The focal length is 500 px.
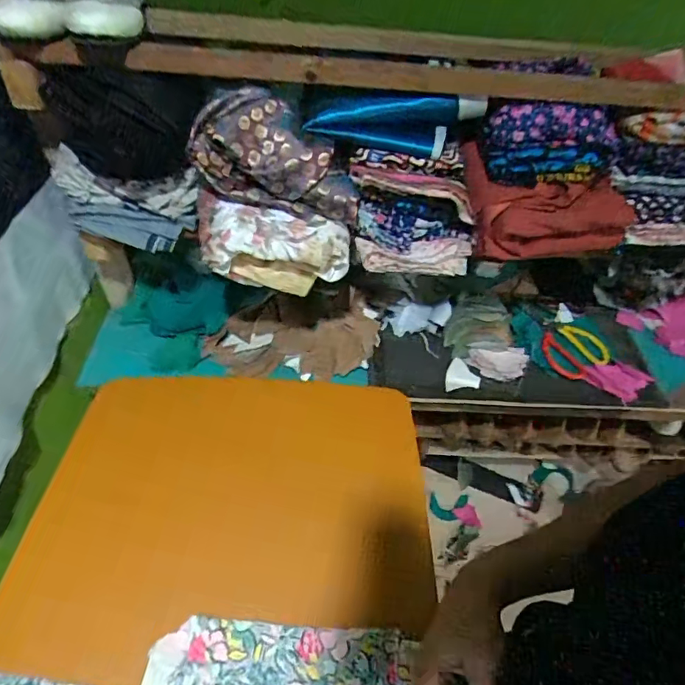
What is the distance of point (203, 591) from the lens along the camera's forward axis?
735 millimetres

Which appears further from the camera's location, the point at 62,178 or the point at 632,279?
the point at 632,279

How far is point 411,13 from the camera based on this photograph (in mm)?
692

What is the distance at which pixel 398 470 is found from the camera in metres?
0.762

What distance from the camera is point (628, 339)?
107.7 centimetres

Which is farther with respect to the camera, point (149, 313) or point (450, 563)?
point (450, 563)

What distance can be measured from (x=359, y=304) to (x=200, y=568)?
0.545m

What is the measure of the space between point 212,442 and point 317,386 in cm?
18.1

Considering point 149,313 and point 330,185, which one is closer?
point 330,185

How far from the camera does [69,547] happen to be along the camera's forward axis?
27.42 inches

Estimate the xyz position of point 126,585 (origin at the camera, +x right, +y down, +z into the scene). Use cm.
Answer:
(-30.9, 34.7, 71.2)

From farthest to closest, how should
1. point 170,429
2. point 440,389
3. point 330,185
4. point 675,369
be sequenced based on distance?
point 675,369 > point 440,389 > point 170,429 > point 330,185

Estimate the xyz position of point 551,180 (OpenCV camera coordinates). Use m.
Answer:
(0.285, -0.222, 0.680)

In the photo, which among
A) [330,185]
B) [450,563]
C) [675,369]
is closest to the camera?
[330,185]

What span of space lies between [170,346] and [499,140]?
65.0 cm

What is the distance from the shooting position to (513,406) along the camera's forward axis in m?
0.930

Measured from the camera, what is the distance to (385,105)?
25.57 inches

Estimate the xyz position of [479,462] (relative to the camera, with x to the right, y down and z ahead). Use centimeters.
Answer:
(41.0, 35.9, 148.7)

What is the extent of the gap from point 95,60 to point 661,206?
31.18 inches

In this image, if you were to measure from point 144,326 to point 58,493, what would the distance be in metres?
0.343

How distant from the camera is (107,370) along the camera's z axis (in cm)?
88.9

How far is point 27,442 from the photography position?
0.852m

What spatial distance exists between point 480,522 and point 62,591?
1.039m
